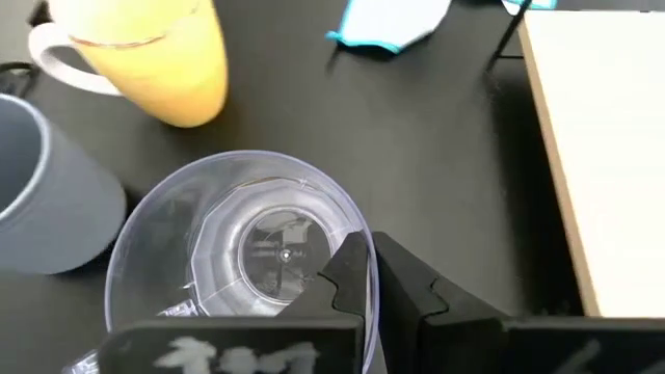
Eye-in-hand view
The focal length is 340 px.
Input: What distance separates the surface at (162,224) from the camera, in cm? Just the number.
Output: 13.3
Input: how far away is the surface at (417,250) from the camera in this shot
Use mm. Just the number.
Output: 245
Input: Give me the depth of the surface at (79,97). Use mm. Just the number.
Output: 291
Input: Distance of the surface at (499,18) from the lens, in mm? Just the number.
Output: 331
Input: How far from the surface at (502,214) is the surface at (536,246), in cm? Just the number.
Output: 3.3
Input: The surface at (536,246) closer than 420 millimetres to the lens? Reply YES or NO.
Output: YES.
